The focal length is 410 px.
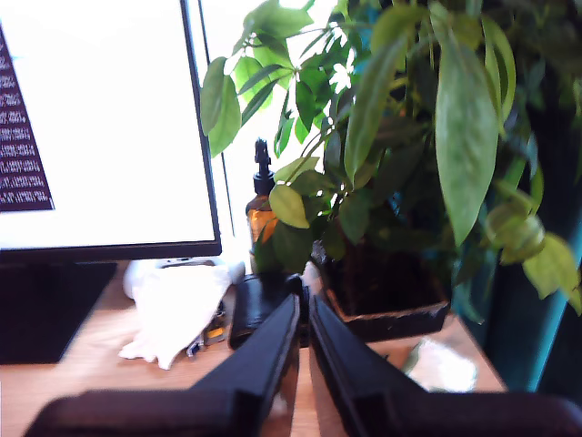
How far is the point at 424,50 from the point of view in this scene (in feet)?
1.125

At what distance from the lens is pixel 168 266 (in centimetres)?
49.7

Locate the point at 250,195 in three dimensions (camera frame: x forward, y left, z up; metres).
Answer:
(0.551, 0.061, 0.031)

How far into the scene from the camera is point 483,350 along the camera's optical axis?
69.1 cm

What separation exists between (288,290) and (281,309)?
0.400 meters

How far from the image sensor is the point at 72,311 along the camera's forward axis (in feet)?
1.720

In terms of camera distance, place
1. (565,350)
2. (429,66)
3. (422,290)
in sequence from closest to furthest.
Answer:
(429,66) < (422,290) < (565,350)

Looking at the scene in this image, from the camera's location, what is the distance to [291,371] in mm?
107

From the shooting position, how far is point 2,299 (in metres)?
0.550

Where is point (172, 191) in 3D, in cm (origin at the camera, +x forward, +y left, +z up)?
(40.4, 12.1, 2.6)

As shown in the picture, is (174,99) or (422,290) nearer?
(174,99)

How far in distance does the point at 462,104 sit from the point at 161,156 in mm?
292

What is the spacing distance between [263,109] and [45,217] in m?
0.253

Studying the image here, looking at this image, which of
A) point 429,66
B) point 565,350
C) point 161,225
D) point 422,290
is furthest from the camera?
point 565,350

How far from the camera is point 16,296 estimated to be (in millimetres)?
555

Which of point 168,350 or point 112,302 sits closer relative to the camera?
point 168,350

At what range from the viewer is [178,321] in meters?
0.465

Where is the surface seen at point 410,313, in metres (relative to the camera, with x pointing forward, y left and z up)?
(0.444, -0.122, -0.102)

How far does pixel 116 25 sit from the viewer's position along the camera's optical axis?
0.343 meters

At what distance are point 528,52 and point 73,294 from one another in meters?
0.597

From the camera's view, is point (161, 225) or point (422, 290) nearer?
point (161, 225)

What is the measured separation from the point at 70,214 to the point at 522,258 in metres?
0.414

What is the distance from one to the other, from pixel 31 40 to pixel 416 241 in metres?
0.399
